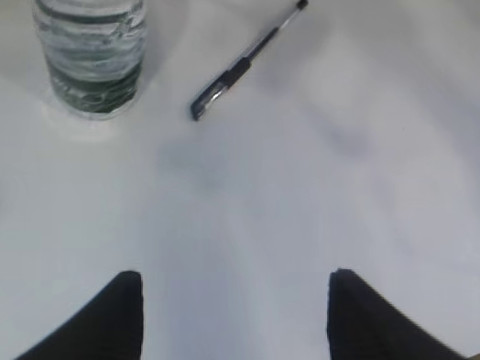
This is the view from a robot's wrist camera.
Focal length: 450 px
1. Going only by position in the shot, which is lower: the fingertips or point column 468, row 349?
point column 468, row 349
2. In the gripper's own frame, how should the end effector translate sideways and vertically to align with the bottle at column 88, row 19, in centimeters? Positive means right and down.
[-7.1, -6.8]
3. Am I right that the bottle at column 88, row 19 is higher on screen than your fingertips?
yes
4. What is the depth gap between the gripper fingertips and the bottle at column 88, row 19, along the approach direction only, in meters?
0.132
